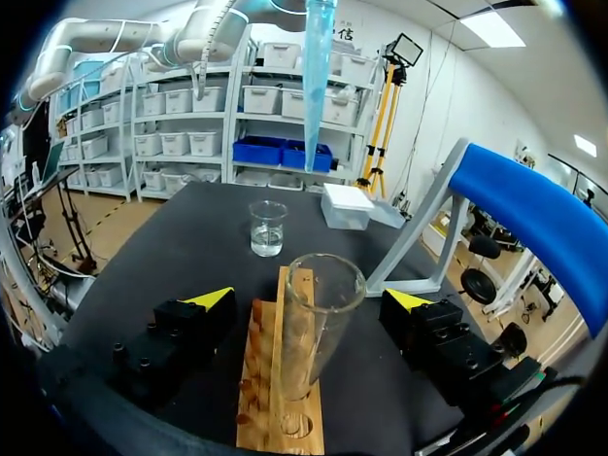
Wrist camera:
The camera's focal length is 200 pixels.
[INFO] sensor-to-surface at (175, 223) distance: 0.40 m
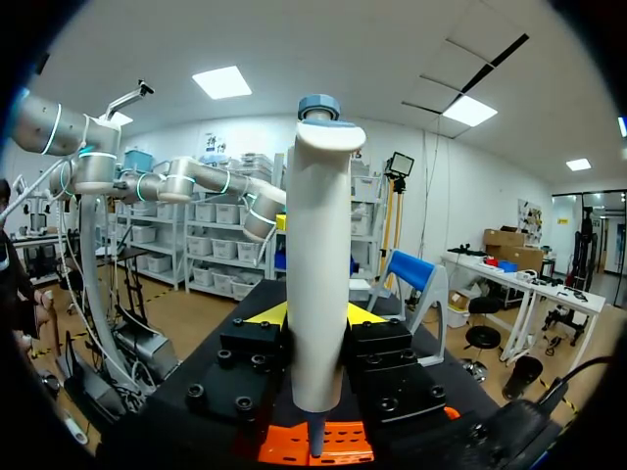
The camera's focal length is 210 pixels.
[INFO] sensor-to-upright pipette near (319, 255) distance: 0.08 m
